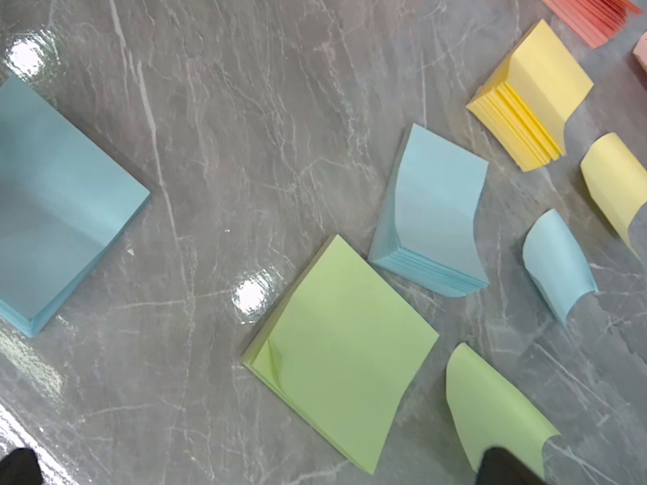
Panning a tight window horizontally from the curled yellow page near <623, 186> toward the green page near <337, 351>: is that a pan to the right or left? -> left
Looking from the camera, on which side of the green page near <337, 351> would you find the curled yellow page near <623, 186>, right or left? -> right
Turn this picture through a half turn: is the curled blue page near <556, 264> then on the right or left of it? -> left
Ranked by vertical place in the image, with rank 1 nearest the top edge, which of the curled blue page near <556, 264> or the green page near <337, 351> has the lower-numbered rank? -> the curled blue page
